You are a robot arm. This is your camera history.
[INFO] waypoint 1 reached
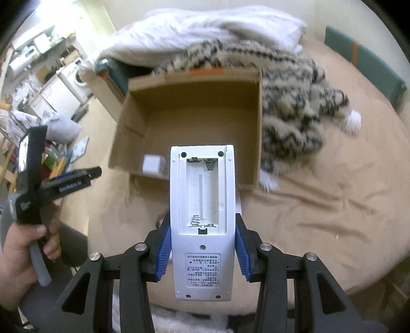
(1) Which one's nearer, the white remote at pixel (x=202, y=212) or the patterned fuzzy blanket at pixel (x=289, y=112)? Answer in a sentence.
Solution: Of the white remote at pixel (x=202, y=212) and the patterned fuzzy blanket at pixel (x=289, y=112), the camera is closer to the white remote.
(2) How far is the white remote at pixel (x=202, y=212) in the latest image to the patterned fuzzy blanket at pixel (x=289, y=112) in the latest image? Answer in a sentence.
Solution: The real-world distance between the white remote at pixel (x=202, y=212) in the latest image and the patterned fuzzy blanket at pixel (x=289, y=112) in the latest image is approximately 304 millimeters.
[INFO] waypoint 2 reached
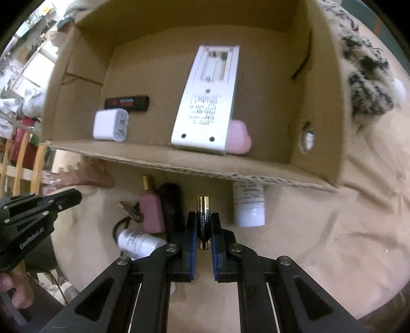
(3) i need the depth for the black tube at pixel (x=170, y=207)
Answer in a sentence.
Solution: The distance between the lens and the black tube at pixel (x=170, y=207) is 150 millimeters.
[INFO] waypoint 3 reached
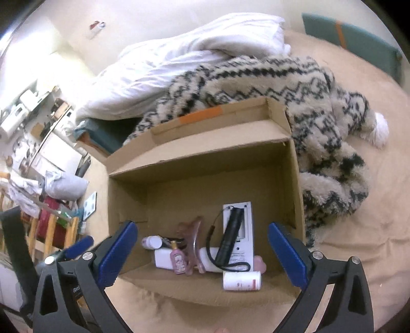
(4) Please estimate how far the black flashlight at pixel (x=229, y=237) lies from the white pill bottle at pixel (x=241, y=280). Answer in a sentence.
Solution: As the crow flies, the black flashlight at pixel (x=229, y=237) to the white pill bottle at pixel (x=241, y=280) is 65 millimeters.
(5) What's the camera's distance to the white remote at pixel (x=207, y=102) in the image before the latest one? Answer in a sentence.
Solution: Relative to the camera, the white remote at pixel (x=207, y=102) in the image before the latest one sits at a depth of 122 millimeters.
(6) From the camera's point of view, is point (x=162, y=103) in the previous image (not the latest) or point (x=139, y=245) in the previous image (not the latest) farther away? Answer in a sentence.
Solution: When point (x=139, y=245) in the previous image (not the latest) and point (x=162, y=103) in the previous image (not the latest) are compared by camera distance, the farther is point (x=162, y=103) in the previous image (not the latest).
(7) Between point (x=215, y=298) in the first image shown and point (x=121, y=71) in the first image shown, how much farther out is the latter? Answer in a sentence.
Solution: The depth gap between point (x=215, y=298) in the first image shown and the farther point (x=121, y=71) in the first image shown is 384 millimeters.
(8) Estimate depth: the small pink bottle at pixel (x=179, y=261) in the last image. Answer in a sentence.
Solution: The camera is separated from the small pink bottle at pixel (x=179, y=261) in the last image by 246 millimeters.
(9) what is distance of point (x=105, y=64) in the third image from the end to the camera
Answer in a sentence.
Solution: The distance from the camera to point (x=105, y=64) in the third image from the end is 399 millimeters.
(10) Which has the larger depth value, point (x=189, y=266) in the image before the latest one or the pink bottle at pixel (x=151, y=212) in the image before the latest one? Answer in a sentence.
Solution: Measured from the camera, the farther of point (x=189, y=266) in the image before the latest one and the pink bottle at pixel (x=151, y=212) in the image before the latest one is the pink bottle at pixel (x=151, y=212) in the image before the latest one.
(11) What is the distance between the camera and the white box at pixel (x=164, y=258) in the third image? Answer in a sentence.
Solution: Along the camera's viewing axis, the white box at pixel (x=164, y=258) in the third image is 263 millimeters out.
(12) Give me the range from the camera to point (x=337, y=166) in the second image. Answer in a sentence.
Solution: The scene depth at point (x=337, y=166) in the second image is 55 millimeters.
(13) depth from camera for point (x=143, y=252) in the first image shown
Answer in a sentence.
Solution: Relative to the camera, point (x=143, y=252) in the first image shown sits at a depth of 70 millimeters.
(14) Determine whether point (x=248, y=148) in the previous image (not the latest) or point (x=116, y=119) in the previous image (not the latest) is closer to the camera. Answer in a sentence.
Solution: Checking point (x=248, y=148) in the previous image (not the latest) against point (x=116, y=119) in the previous image (not the latest), the one with less depth is point (x=248, y=148) in the previous image (not the latest).
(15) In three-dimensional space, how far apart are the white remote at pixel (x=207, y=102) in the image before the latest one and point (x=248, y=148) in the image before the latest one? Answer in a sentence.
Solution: Measured point to point, the white remote at pixel (x=207, y=102) in the image before the latest one and point (x=248, y=148) in the image before the latest one are 55 millimeters apart.
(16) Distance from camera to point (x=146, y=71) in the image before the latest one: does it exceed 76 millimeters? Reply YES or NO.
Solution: YES.
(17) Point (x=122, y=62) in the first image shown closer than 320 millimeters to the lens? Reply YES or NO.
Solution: NO.
